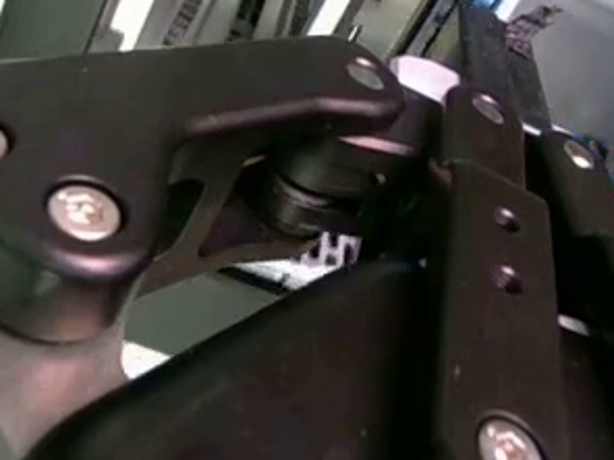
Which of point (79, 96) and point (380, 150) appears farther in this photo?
point (380, 150)

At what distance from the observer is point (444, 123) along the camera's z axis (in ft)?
0.376

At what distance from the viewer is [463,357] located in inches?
2.87

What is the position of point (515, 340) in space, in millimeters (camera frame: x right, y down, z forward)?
(20, 10, 77)

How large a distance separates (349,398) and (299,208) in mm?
45

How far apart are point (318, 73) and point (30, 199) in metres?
0.046

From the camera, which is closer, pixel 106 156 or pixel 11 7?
pixel 106 156

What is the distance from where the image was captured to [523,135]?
0.424ft

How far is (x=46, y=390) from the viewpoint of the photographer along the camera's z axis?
0.239 ft

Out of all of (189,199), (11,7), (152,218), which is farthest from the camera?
(11,7)

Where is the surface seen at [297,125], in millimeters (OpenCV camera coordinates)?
(-1, -13, 105)

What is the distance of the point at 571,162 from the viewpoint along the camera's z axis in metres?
0.124

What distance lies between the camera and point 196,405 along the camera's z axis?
68 mm

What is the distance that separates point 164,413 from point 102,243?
0.016m

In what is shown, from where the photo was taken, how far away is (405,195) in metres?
0.116

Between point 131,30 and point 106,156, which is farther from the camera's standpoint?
point 131,30

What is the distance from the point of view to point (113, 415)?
0.216 feet

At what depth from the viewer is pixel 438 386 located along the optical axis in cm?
7.0

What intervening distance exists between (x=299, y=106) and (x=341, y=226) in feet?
0.066

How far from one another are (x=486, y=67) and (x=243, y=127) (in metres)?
0.060

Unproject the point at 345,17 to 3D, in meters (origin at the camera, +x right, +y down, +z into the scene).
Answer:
(0.009, -0.051, 0.193)

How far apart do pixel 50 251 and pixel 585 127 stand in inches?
13.72

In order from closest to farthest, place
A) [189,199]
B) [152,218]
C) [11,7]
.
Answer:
1. [152,218]
2. [189,199]
3. [11,7]
